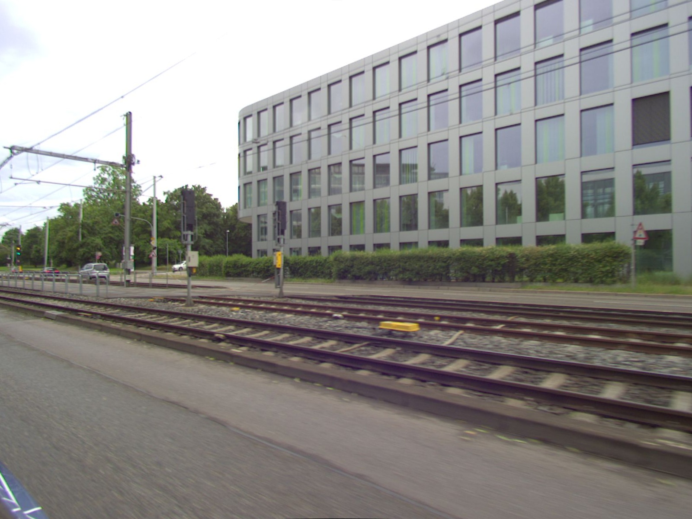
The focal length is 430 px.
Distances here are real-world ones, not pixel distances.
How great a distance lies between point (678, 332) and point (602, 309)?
4819mm

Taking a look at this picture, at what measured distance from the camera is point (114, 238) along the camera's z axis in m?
69.4

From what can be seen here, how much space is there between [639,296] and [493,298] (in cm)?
575

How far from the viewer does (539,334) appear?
25.5ft

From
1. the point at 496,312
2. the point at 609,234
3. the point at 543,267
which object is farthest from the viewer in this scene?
the point at 609,234

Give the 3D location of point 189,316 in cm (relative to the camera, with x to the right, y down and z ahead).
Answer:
(-426, 151, 1165)

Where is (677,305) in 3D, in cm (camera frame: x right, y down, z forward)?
(1027, 138, 1351)

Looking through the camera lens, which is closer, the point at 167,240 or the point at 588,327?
the point at 588,327

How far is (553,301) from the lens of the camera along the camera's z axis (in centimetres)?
1523

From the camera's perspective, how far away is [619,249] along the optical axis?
19081 mm

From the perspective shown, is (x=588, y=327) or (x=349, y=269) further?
(x=349, y=269)

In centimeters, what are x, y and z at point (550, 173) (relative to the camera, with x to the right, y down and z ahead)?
(1232, -504, 2613)

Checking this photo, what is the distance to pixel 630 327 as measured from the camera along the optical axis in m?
8.98

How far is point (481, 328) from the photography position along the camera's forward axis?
8.46m

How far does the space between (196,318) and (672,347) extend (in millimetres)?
10119

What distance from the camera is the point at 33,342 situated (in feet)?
27.6

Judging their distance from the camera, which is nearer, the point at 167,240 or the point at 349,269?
the point at 349,269

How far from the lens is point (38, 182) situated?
22.8 meters

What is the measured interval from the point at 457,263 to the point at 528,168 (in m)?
9.10

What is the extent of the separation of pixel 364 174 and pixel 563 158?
14.8 meters

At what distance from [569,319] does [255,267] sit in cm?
2690

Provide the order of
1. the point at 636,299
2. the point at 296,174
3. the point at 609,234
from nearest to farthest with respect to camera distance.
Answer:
the point at 636,299
the point at 609,234
the point at 296,174

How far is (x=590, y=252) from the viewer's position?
19.7 meters
